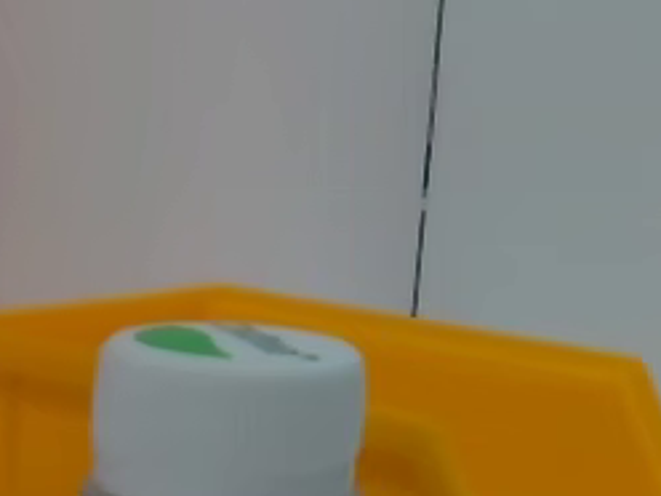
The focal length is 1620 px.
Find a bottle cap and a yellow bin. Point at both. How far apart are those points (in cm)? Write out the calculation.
Bottle cap: pixel (222, 420), depth ≈ 18.1 cm
Yellow bin: pixel (531, 454), depth ≈ 54.5 cm
Gap in the image plane ≈ 6.1 cm
Depth gap = 54.5 − 18.1 = 36.4 cm
Total distance = √(gap in the image plane² + depth gap²) = √(6.1² + 36.4²) = 36.9 cm
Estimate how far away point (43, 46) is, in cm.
63.0
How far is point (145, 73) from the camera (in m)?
0.69
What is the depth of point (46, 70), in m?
0.63
